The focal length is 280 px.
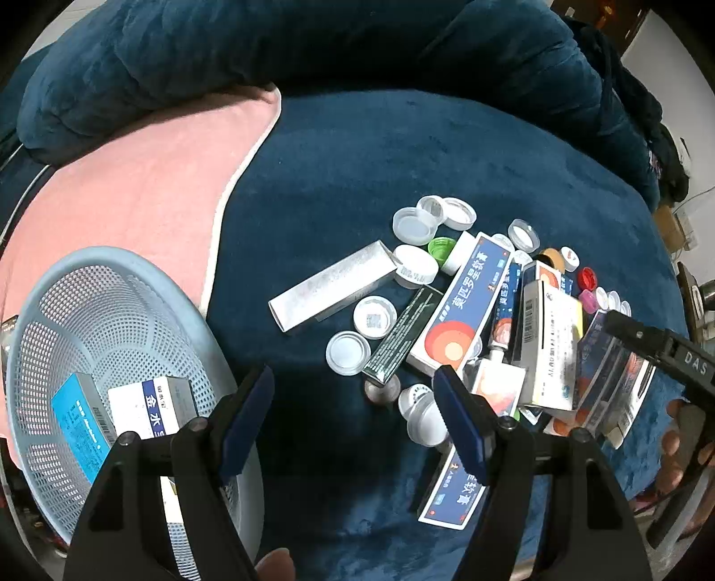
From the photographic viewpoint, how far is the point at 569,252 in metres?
0.257

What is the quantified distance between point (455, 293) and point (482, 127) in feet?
1.166

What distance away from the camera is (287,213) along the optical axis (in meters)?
0.241

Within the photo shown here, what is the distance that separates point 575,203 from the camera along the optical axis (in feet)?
1.076

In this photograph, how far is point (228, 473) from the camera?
0.061 m

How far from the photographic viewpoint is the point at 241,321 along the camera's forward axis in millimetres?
200

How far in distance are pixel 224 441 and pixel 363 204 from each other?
0.237 metres

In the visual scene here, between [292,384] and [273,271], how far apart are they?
3.60 inches

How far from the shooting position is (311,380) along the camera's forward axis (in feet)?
0.628

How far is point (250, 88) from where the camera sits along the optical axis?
31.7cm

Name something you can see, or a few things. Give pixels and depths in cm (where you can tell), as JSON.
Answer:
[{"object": "long blue-and-orange ointment carton", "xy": [462, 313], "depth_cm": 18.3}, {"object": "white-and-blue box", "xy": [154, 404], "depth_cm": 13.3}, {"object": "dark green box", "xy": [402, 337], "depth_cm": 18.9}, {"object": "white-and-yellow medicine box", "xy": [552, 352], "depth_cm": 16.5}, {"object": "pale blue mesh basket", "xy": [53, 286]}, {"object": "silver carton", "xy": [333, 286], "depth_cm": 18.6}]

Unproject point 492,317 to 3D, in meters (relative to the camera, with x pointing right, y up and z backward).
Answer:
(0.116, -0.017, -0.217)

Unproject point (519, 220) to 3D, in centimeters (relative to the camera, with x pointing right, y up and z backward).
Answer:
(18.0, 8.7, -25.9)

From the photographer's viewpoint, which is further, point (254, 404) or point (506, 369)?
point (506, 369)

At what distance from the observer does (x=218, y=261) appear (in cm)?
21.4

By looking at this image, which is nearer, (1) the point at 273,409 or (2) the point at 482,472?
(2) the point at 482,472

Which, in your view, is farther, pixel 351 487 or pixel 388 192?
pixel 388 192

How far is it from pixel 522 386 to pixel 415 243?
14.4cm
